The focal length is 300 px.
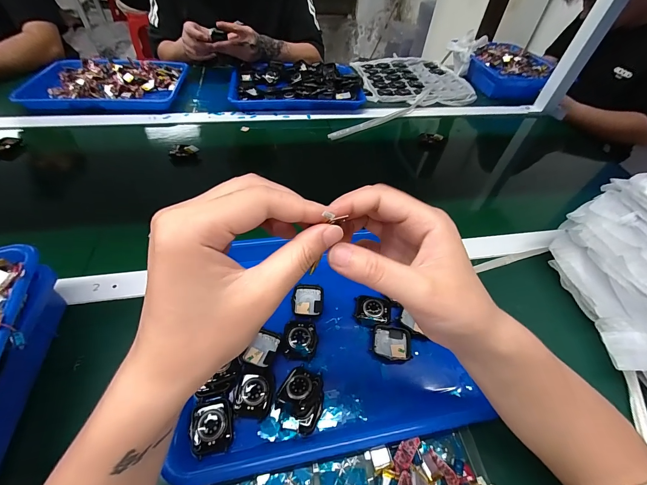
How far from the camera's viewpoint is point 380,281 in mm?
162

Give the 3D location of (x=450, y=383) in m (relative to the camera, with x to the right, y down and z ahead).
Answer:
(0.137, 0.152, 0.321)

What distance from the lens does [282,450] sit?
27.7cm

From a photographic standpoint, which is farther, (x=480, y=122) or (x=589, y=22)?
(x=480, y=122)

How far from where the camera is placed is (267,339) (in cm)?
33.4

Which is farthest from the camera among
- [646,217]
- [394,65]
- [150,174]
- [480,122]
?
[150,174]

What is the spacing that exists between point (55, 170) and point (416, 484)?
164.2 cm

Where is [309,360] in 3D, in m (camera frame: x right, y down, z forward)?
(-0.015, 0.129, 0.322)

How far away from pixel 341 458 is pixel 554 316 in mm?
337

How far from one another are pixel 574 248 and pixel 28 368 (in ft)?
2.16

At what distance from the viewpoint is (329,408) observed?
0.984 ft

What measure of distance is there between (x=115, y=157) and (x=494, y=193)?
1.65 m

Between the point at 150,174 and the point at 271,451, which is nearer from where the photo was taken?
the point at 271,451

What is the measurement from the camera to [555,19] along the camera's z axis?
4.178ft

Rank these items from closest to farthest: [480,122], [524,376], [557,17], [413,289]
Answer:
[413,289] → [524,376] → [480,122] → [557,17]

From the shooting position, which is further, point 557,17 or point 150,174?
point 150,174

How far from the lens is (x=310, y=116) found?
719 millimetres

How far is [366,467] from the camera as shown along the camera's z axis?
281mm

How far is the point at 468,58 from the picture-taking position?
869mm

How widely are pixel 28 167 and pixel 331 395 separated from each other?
1.60 m

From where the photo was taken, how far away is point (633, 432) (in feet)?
0.77

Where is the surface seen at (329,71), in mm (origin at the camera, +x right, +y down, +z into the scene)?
(15, -469, 816)

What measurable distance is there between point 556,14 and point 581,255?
1.46 metres
